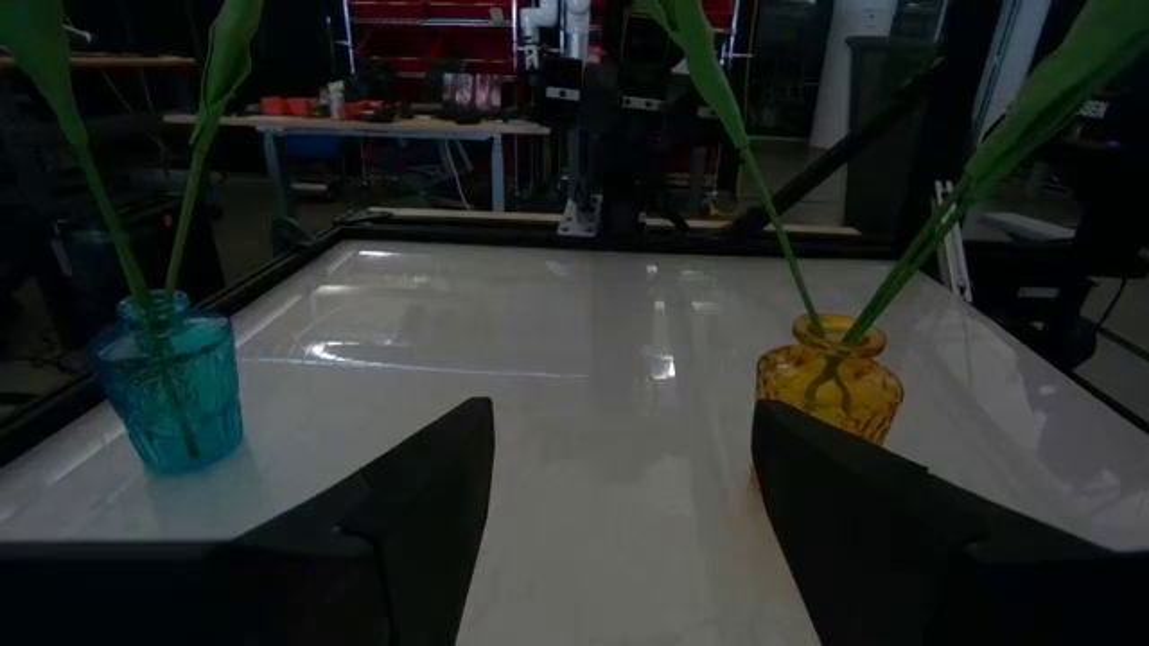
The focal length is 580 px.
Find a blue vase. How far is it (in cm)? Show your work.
Position in the image: (162, 357)
Edges: (150, 307), (198, 467)
Size in pixels = √((198 − 150)² + (467 − 307)²) = 167 px
Real size ≈ 9.7 cm
Distance from the camera = focal length × real size ÷ size in pixels = 580 × 9.7 ÷ 167 = 33.7 cm
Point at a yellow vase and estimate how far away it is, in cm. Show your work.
Position in the image: (823, 375)
Edges: (777, 348), (901, 395)
Size in pixels = √((901 − 777)² + (395 − 348)²) = 133 px
Real size ≈ 6.4 cm
Distance from the camera = focal length × real size ÷ size in pixels = 580 × 6.4 ÷ 133 = 27.9 cm
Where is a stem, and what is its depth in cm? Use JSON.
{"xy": [819, 332], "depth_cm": 30.0}
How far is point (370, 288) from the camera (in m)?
0.613
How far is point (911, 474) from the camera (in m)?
0.075
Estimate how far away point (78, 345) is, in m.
2.243
